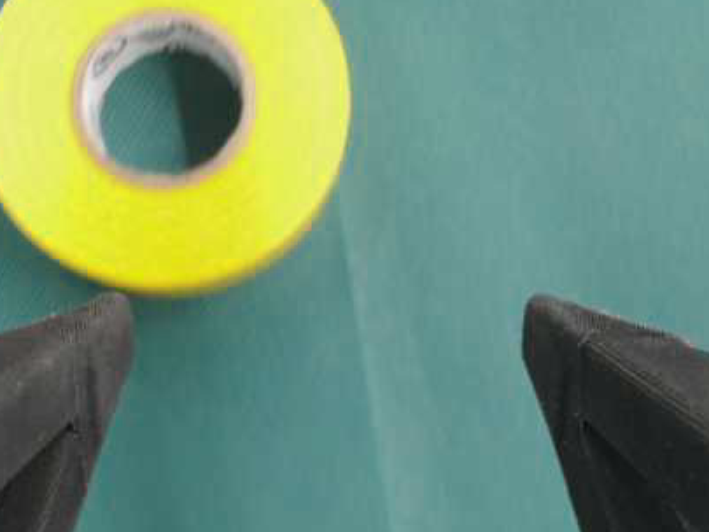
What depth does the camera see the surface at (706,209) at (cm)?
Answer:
24.1 cm
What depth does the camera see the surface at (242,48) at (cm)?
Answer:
22.2 cm
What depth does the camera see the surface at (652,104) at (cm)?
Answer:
24.4 cm
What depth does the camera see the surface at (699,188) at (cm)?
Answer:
24.2 cm
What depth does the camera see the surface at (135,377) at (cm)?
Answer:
23.0 cm
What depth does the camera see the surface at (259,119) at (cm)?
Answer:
22.0 cm
